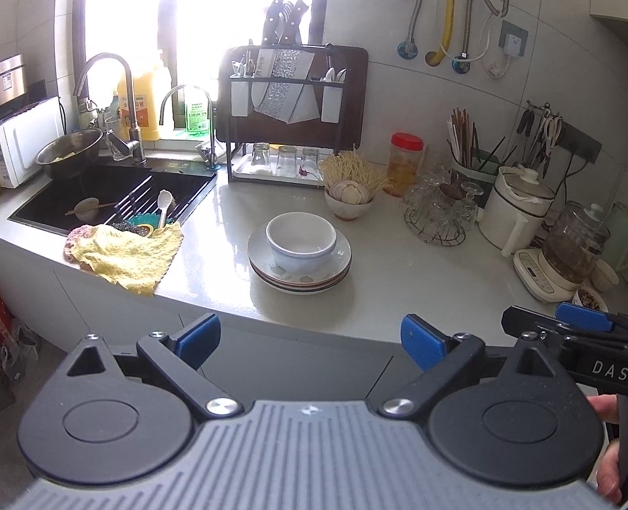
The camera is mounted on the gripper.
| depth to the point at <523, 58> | 22in |
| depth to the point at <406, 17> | 23in |
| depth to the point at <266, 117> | 29in |
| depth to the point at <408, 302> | 21in |
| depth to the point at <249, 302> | 19in |
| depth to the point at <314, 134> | 29in |
